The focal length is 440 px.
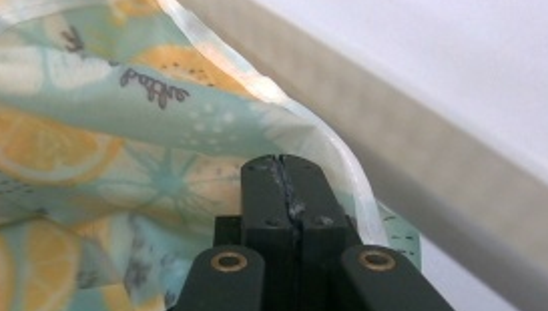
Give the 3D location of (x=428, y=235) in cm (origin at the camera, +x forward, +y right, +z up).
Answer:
(12.4, 4.3, -2.3)

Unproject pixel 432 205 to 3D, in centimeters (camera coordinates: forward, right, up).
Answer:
(12.7, 4.5, -1.5)

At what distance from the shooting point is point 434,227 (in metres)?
0.125

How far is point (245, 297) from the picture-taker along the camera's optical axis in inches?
2.41

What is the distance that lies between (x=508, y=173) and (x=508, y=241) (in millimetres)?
27

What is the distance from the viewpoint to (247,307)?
59 mm

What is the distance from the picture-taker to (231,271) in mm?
67

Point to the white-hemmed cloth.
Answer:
(59,129)

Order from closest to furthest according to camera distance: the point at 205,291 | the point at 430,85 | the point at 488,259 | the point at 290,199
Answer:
the point at 205,291
the point at 290,199
the point at 488,259
the point at 430,85

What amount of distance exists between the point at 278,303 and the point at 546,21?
0.138 m

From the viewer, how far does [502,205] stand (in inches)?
4.19

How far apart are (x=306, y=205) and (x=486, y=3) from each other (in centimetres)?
11.9

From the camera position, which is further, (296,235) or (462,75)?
(462,75)

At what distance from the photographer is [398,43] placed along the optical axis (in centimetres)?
15.5

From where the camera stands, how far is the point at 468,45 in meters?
0.151

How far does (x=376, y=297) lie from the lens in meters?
0.063

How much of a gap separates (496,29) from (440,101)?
0.037 metres

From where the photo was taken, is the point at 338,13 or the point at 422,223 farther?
the point at 338,13
